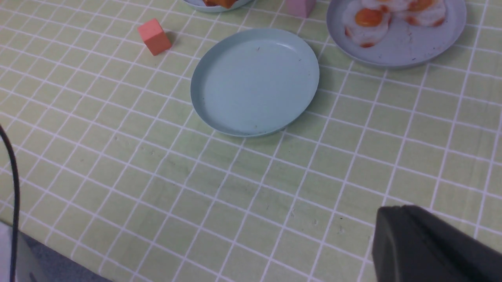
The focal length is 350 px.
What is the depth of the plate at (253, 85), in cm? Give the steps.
Physical size ≈ 18.7 cm
Edges: (191, 82), (318, 82)
Size in the image = 318 − 191 = 127 px
Depth = focal length × physical size / size in the image = 350 × 18.7 / 127 = 51.5 cm
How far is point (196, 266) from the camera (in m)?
0.427
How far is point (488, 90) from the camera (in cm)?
44.0
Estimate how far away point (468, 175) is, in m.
0.402
